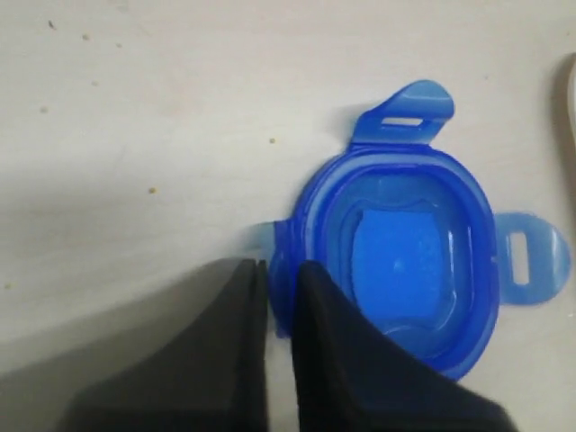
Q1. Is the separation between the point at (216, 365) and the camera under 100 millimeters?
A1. yes

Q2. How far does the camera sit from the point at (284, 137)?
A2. 146 millimeters

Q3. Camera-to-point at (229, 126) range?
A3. 139 millimeters

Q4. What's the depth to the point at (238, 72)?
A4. 143 millimeters

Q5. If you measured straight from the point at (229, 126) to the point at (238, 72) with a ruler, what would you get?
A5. 18 millimeters

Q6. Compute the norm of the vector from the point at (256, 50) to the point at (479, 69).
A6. 96 millimeters

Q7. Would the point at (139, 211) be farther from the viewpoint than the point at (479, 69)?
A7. no

